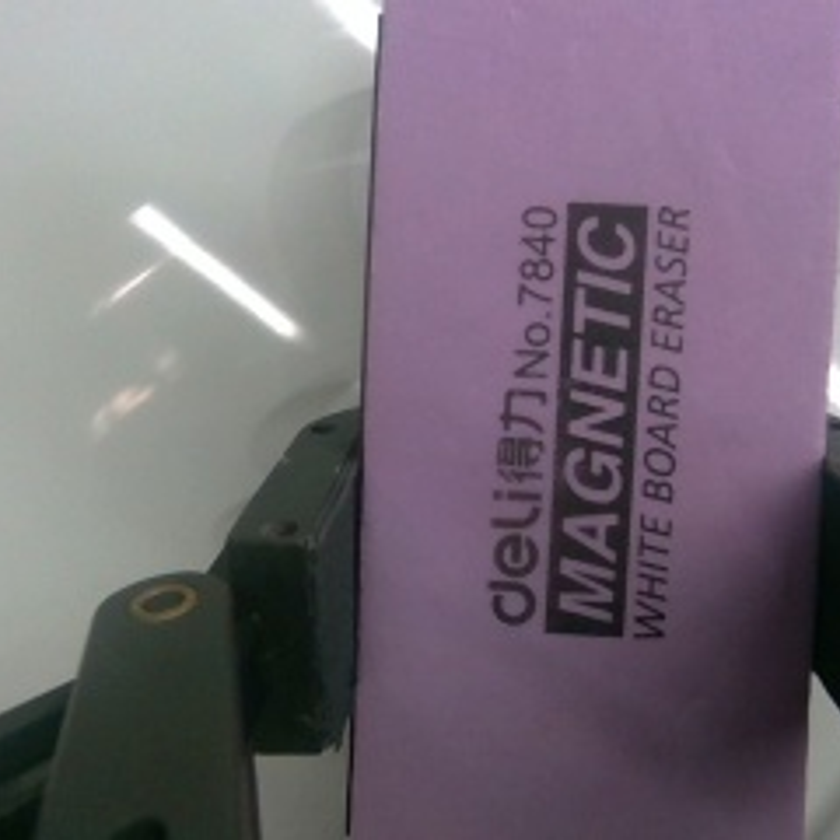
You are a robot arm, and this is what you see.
[request] Does the dark printed label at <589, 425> measure narrower than 3 cm? (yes/no)
[reply] Yes.
[request] Hey, the place where the eraser at <610, 134> is: how would the dark printed label at <589, 425> have to move to get there, in the camera's left/right, up/down and forward/back? [cm] Roughly is fine.
[reply] right: 0, then up: 3, then back: 0
